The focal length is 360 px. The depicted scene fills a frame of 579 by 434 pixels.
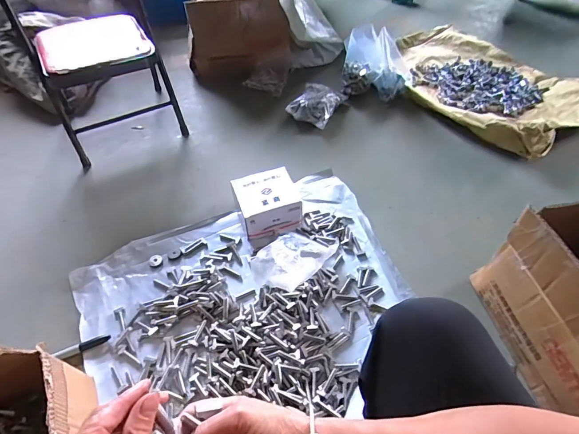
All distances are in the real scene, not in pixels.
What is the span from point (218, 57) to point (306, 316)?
102.1cm

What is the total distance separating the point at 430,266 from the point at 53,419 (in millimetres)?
795

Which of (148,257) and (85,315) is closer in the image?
(85,315)

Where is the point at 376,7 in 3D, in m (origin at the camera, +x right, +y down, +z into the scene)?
(0.443, -1.071, 1.813)

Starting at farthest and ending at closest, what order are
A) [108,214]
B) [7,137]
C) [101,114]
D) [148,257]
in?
[101,114] → [7,137] → [108,214] → [148,257]

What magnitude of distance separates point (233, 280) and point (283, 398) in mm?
281

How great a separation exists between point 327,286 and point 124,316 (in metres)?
0.444

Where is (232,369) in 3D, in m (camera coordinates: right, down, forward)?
(-0.107, 0.287, 0.665)

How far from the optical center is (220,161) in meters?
1.104

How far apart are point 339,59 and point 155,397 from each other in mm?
1391

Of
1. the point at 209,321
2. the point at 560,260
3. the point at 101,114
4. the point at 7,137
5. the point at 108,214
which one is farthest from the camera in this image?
the point at 101,114

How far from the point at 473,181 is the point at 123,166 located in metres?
1.015

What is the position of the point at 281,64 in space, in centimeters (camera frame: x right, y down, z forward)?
(-2.9, -56.3, 131.1)

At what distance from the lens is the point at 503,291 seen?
68.0cm

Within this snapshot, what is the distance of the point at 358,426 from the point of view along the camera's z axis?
281mm

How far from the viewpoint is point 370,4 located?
6.000 feet

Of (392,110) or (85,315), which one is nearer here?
(85,315)

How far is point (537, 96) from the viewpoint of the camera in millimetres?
1166

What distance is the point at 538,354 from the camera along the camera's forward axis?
23.92 inches

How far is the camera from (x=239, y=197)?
0.853m

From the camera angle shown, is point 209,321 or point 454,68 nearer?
point 209,321

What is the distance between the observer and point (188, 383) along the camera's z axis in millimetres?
668

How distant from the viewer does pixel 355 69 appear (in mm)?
1192
